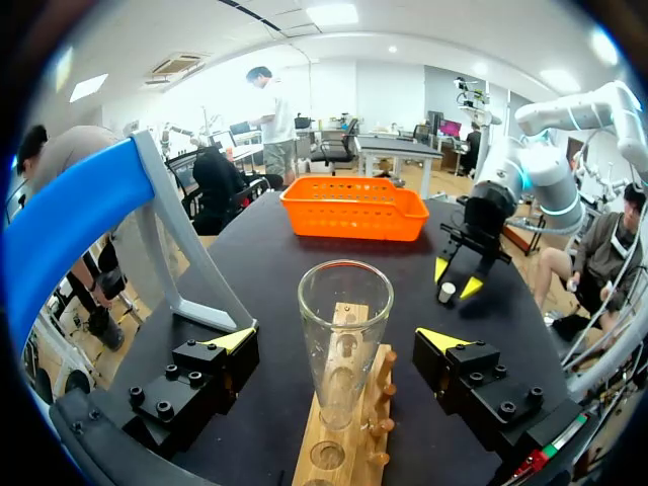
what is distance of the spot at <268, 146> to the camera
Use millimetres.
It's about 1771 mm away.

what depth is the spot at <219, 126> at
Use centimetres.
It's roughly 258.4 cm from the lens.

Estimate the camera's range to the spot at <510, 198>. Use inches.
9.7 in.

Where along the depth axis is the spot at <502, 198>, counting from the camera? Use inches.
Close to 8.9 in.

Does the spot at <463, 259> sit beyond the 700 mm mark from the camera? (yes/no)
No.

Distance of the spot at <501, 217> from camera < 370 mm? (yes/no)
Yes.

